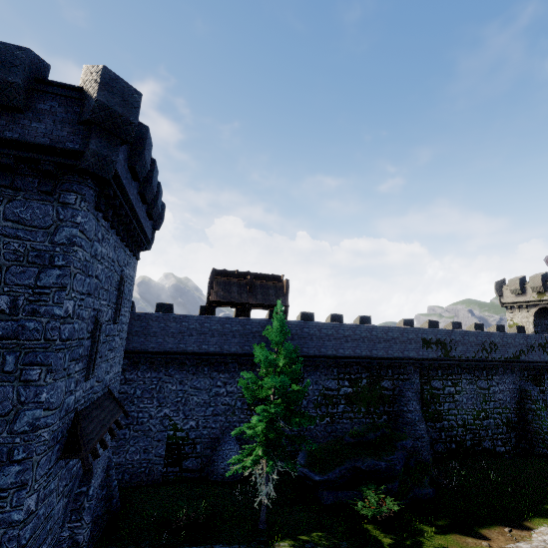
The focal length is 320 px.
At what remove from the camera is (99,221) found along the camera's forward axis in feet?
36.7

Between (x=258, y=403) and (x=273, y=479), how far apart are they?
15.5ft

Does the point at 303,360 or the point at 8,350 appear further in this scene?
the point at 303,360

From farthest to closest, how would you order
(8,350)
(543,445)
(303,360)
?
(543,445) → (303,360) → (8,350)

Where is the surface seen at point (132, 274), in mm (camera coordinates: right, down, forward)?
(-7677, 27, 17872)

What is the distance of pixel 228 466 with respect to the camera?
2157 centimetres

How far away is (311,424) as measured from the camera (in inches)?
619

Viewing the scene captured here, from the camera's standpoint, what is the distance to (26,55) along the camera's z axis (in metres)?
9.13

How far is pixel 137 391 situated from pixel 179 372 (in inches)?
110

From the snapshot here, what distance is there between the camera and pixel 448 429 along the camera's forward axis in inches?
1067

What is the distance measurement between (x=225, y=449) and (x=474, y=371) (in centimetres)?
2273

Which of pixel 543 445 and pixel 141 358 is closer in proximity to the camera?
pixel 141 358

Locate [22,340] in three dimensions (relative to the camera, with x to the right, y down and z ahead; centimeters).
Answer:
(-664, 176, 891)

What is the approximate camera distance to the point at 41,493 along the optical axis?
30.2 feet

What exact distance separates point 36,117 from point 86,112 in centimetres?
137

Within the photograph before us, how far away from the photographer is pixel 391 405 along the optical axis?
2621 centimetres

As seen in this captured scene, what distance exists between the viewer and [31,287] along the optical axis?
30.0 ft

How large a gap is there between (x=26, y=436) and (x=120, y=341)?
27.5 ft

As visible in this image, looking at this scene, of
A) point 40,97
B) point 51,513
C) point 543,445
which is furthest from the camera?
point 543,445

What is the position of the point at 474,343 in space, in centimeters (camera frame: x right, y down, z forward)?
(1839, 636, 2857)

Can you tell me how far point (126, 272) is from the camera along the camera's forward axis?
53.5 feet

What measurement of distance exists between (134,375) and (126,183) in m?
14.8
